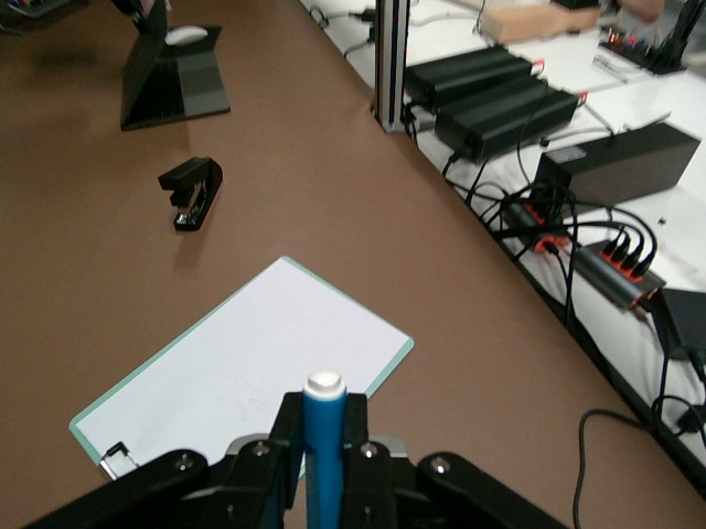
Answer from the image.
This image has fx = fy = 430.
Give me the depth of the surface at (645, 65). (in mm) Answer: 993mm.
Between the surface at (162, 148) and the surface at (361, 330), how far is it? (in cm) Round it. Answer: 55cm.
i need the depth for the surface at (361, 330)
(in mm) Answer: 506mm.
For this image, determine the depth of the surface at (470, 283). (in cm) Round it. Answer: 55cm.
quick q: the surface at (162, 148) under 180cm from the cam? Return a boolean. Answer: True
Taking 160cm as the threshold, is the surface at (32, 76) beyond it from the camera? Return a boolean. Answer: False
